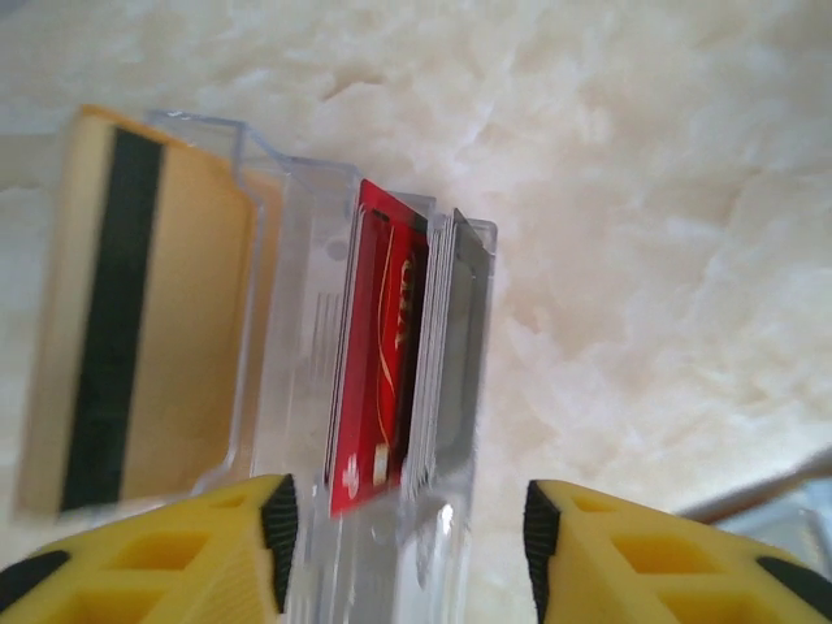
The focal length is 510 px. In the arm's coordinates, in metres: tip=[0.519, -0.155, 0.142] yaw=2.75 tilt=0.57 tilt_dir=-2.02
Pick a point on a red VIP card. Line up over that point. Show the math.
Red VIP card: at (371, 419)
Where the gripper would land: (403, 451)
Offset right in the picture ≈ -0.010 m
Offset up in the picture ≈ 0.011 m
Picture right, in the arm's axes = (cos(yaw), sin(yaw)) = (cos(2.75), sin(2.75)) = (-0.924, 0.382)
Picture up, in the arm's axes = (-sin(yaw), cos(yaw)) = (-0.382, -0.924)
Move = offset right × picture right + offset up × picture up = -0.010 × (-0.924, 0.382) + 0.011 × (-0.382, -0.924) = (0.005, -0.014) m
New position = tip + move = (0.519, -0.155) + (0.005, -0.014) = (0.524, -0.169) m
Length of the move = √(0.005² + (-0.014)²) = 0.015 m
Lined up before the move (within 0.02 m)? 0.015 < 0.02, so yes
